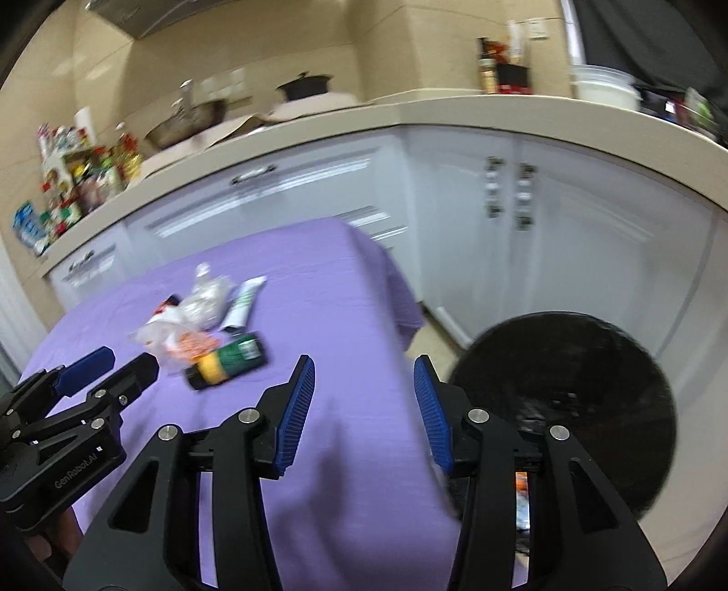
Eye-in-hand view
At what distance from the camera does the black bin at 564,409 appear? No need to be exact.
About 12 in.
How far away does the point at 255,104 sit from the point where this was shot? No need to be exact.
About 36 in.
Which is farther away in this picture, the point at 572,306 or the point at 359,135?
The point at 359,135.
